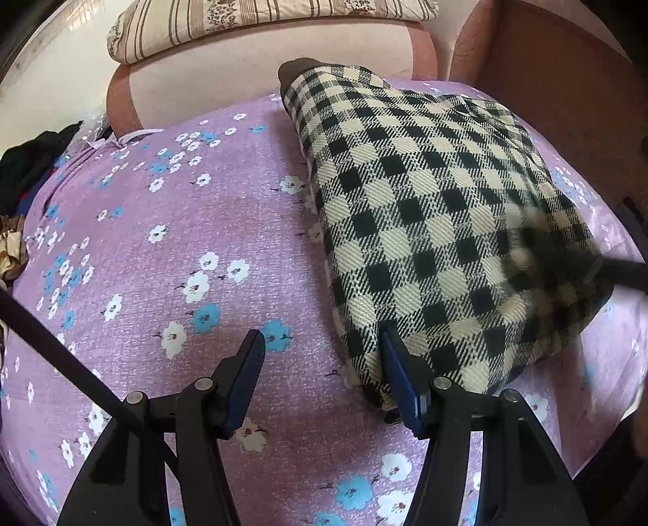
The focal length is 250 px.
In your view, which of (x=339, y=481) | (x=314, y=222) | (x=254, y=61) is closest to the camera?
(x=339, y=481)

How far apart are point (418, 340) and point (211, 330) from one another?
0.424 feet

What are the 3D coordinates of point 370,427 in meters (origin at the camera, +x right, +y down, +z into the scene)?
(0.028, 0.092, 0.123)

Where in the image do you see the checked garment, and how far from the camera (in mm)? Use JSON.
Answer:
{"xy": [438, 226], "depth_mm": 120}

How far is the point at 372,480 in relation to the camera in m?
0.104

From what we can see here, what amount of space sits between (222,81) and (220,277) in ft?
1.502

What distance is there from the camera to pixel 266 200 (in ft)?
0.706

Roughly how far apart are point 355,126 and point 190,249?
159mm

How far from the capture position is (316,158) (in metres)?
0.154

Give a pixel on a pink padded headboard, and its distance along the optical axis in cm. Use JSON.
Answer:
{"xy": [259, 81], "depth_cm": 39.5}

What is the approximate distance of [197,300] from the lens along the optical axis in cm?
16.5

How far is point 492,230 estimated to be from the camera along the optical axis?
11.5 cm

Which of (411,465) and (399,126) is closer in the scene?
(411,465)

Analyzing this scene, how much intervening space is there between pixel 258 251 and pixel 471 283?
0.485 feet

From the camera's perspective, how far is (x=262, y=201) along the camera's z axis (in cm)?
21.4

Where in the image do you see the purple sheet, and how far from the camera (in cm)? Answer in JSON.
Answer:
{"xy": [170, 251], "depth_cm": 18.8}

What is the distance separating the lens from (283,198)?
0.706 ft

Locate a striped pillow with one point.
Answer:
[227, 24]

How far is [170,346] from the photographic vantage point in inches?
5.72

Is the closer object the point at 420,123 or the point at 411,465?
the point at 411,465

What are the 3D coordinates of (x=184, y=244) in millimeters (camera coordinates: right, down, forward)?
(-118, -22, 191)
